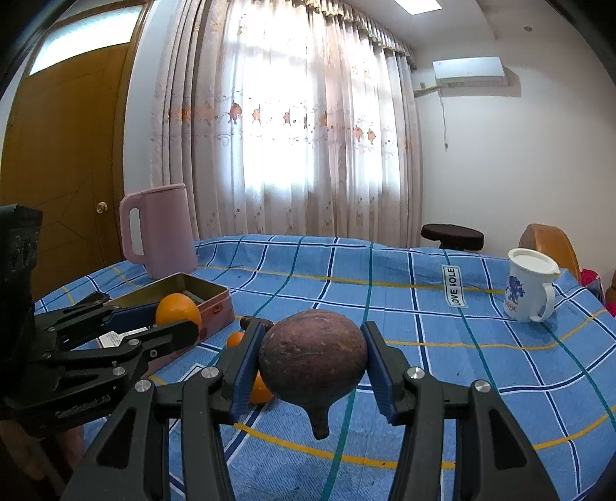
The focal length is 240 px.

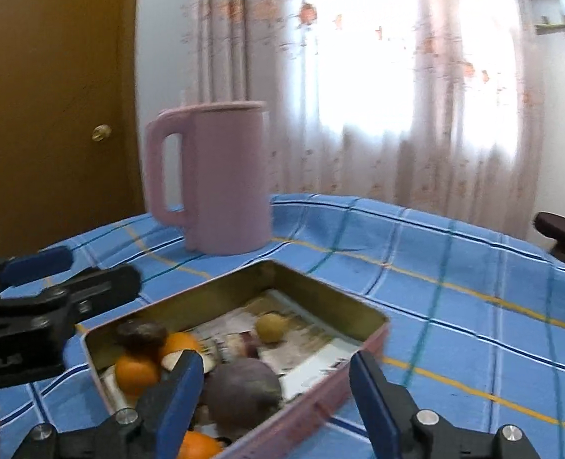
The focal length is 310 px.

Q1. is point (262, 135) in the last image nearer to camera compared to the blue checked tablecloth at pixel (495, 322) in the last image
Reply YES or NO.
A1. NO

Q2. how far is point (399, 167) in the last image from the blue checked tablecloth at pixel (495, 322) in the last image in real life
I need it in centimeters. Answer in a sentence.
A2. The actual distance between the blue checked tablecloth at pixel (495, 322) in the last image and point (399, 167) in the last image is close to 118.7 centimetres.

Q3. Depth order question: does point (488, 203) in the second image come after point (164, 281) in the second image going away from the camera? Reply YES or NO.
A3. YES

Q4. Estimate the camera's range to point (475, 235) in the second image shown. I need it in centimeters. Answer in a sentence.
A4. Point (475, 235) in the second image shown sits 36.0 centimetres from the camera.

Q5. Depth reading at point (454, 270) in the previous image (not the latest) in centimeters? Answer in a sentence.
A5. Point (454, 270) in the previous image (not the latest) lies at roughly 37.4 centimetres from the camera.

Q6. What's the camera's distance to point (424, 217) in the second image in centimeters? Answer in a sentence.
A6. The distance from the camera to point (424, 217) in the second image is 41.4 centimetres.

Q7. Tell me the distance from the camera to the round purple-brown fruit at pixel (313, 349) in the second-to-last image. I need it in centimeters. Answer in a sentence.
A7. The round purple-brown fruit at pixel (313, 349) in the second-to-last image is at a depth of 8.6 centimetres.

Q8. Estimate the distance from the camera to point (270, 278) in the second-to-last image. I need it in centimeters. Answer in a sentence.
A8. The camera is separated from point (270, 278) in the second-to-last image by 46.0 centimetres.

